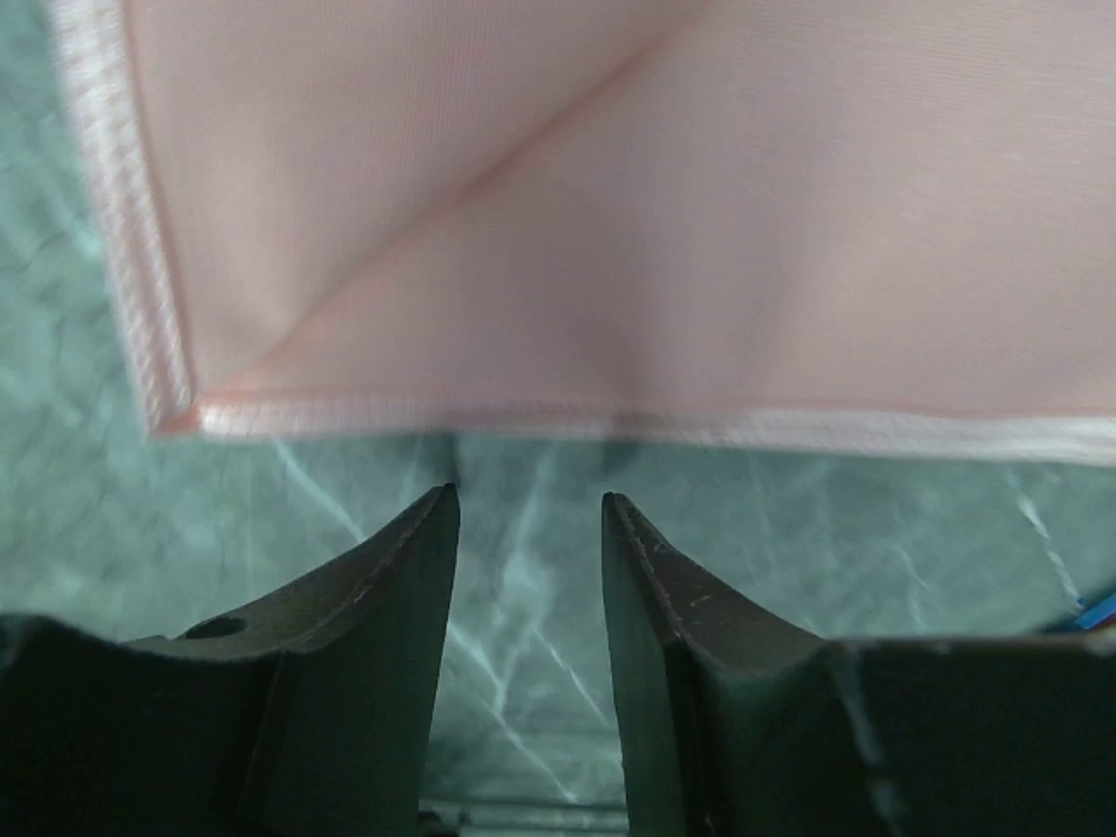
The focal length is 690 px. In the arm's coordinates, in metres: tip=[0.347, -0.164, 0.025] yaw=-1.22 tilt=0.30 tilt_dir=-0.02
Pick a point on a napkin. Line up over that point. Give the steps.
Napkin: pixel (611, 210)
Where the gripper would land: (525, 477)
Error right in the image ≈ 0.016 m
Error up in the image ≈ 0.062 m
Image right, in the arm's axes = (cos(yaw), sin(yaw)) = (cos(-1.22), sin(-1.22)) = (0.344, -0.939)
Image up, in the arm's axes = (-sin(yaw), cos(yaw)) = (0.939, 0.344)
Move = error right · image right + error up · image up = 0.016 · (0.344, -0.939) + 0.062 · (0.939, 0.344) = (0.064, 0.006) m
Target = tip + move = (0.347, -0.164) + (0.064, 0.006) = (0.411, -0.158) m
Distance to move = √(0.064² + 0.006²) = 0.064 m
Lined up already (within 0.02 m)? 0.064 ≥ 0.02, so no
